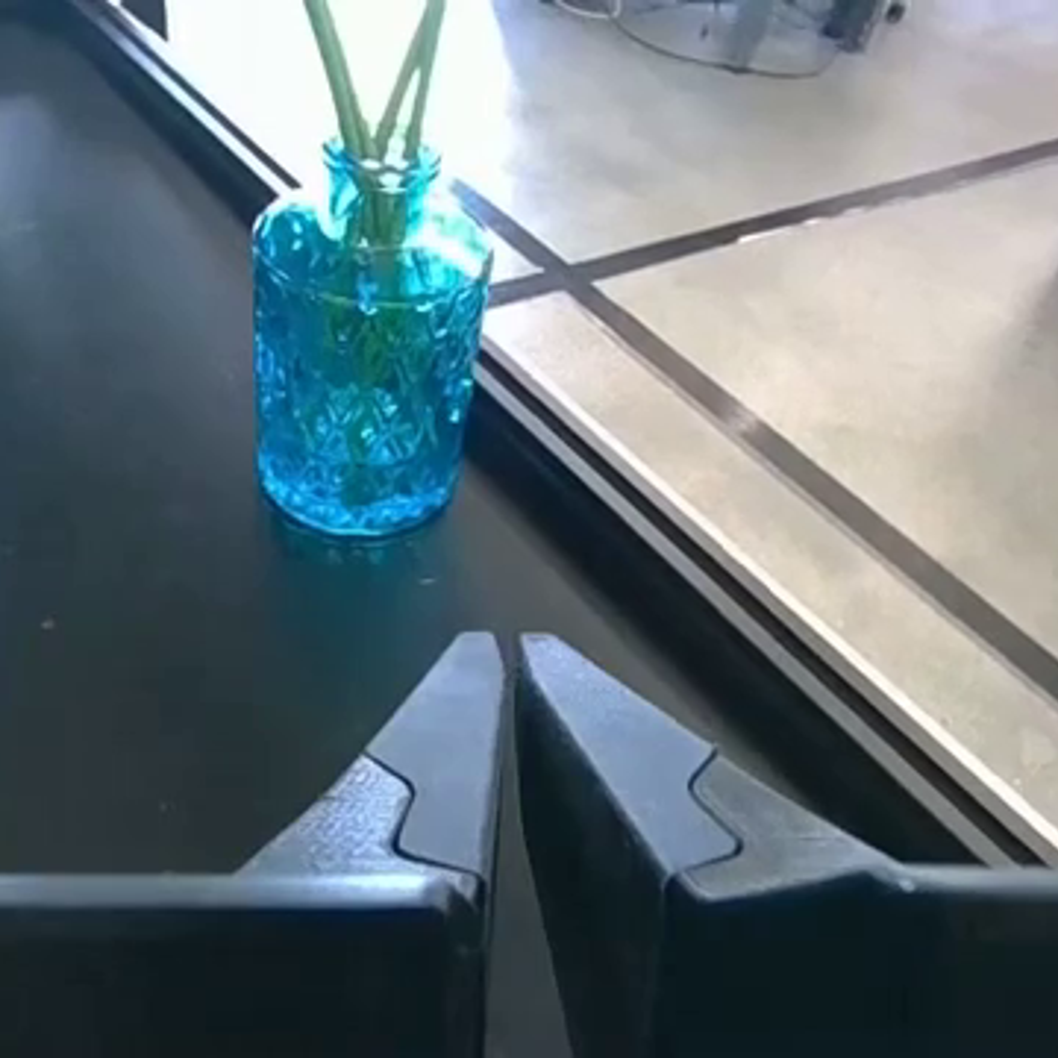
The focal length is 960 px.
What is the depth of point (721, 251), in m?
2.10
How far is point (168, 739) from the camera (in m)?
0.23
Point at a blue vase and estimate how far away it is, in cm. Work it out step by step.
Location: (368, 371)
Opposite edges: (371, 163), (371, 536)
Size in pixels = 536 − 163 = 373 px
True size ≈ 10.5 cm
Depth = focal length × true size ÷ size in pixels = 960 × 10.5 ÷ 373 = 27.0 cm
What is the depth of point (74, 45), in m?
0.52
